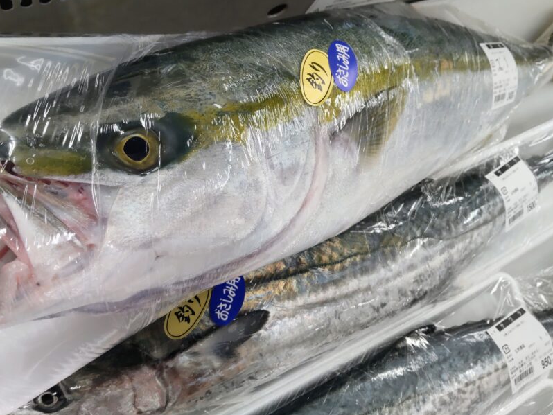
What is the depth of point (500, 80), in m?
0.428
